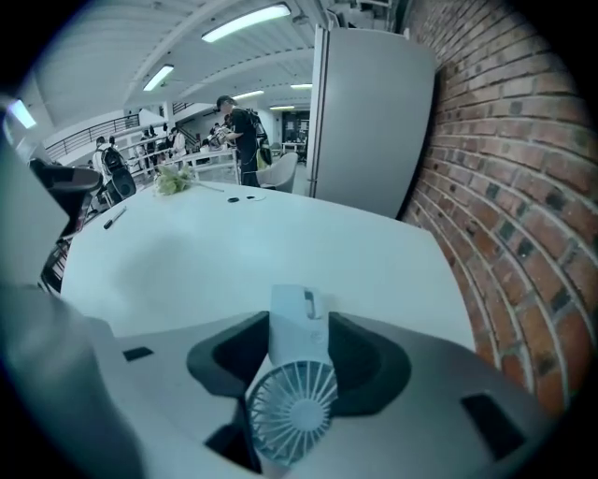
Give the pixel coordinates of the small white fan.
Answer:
[291, 404]

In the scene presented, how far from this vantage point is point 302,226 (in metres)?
0.271

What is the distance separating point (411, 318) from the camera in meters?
0.136

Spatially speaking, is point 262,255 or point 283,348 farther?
point 262,255

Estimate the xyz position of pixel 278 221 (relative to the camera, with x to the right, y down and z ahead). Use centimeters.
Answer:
(-4.5, -4.3, 28.2)

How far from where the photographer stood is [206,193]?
39.6 cm

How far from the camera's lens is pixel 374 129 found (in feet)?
1.638

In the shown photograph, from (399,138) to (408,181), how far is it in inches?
8.30

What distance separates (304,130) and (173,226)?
5.738 m

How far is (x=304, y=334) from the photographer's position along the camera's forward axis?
9.1 centimetres

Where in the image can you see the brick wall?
(505, 186)

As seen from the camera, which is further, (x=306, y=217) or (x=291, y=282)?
(x=306, y=217)

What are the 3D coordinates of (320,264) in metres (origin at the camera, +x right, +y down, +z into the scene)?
(0.027, 0.031, 0.200)

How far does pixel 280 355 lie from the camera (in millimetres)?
80

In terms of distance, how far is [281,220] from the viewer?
28.5 centimetres

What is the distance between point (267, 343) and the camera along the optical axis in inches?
3.57

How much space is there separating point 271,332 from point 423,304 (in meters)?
0.200

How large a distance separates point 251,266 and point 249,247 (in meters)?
0.040

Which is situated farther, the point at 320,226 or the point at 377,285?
the point at 320,226
